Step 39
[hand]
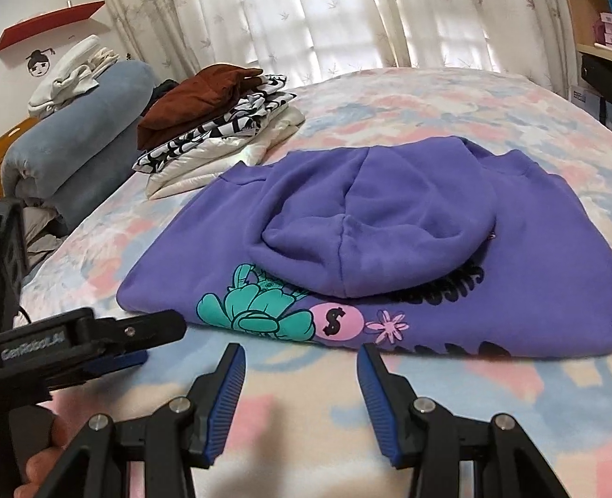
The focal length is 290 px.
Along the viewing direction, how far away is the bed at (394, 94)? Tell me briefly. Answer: It's about 693 mm away.
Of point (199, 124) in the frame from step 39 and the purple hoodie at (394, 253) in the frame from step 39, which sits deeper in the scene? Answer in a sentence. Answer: The farther one is point (199, 124) in the frame from step 39.
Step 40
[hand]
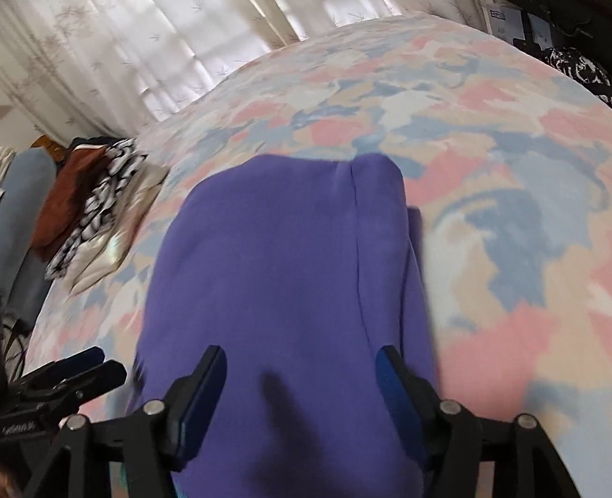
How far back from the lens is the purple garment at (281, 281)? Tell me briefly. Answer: The purple garment at (281, 281) sits about 175 mm away.
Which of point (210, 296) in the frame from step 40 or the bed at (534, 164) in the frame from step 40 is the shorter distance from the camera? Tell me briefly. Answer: Point (210, 296) in the frame from step 40.
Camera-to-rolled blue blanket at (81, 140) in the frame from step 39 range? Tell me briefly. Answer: Looks like 615 mm.
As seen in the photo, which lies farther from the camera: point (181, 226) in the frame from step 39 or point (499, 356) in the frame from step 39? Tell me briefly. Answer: Point (181, 226) in the frame from step 39 is farther.
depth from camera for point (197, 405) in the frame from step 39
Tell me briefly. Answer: 72 mm.
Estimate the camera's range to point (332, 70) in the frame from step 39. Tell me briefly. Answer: 1233 mm from the camera.
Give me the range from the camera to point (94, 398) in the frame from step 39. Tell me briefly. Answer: The depth is 172 mm.
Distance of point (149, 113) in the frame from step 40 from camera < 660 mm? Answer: no
